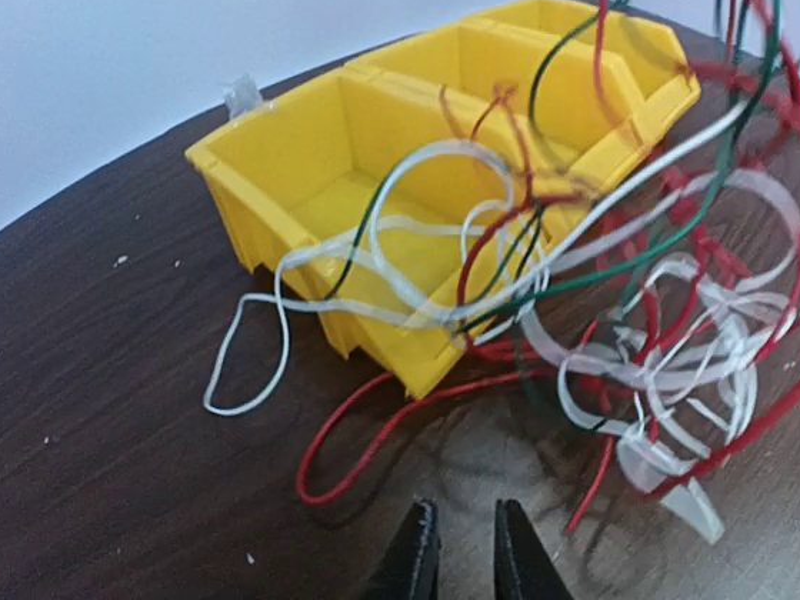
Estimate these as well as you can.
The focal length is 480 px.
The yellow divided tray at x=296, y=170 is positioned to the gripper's left.
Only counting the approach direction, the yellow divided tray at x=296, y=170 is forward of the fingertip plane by 229 millimeters.
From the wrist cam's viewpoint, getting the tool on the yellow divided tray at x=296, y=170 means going up.
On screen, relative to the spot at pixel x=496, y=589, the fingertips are higher.
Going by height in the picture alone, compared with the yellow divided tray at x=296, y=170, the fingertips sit lower.
